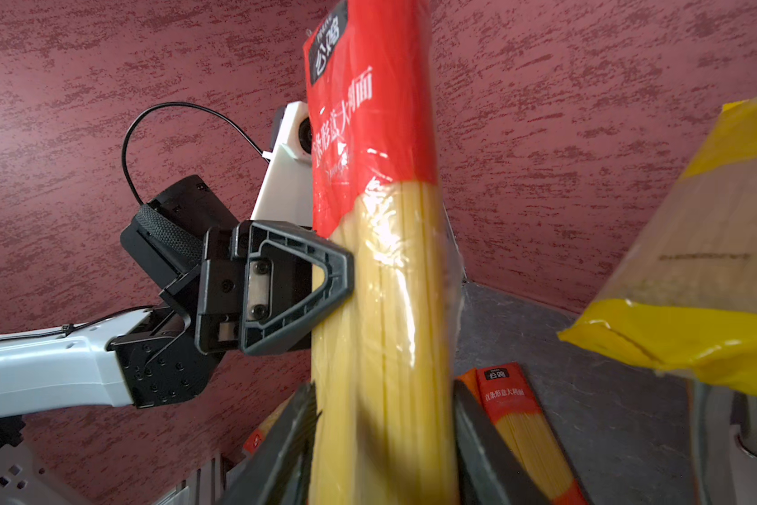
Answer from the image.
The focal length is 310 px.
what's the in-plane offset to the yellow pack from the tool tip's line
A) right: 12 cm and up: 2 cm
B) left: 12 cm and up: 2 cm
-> A
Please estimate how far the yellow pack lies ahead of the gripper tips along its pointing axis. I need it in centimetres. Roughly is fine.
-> 2 cm
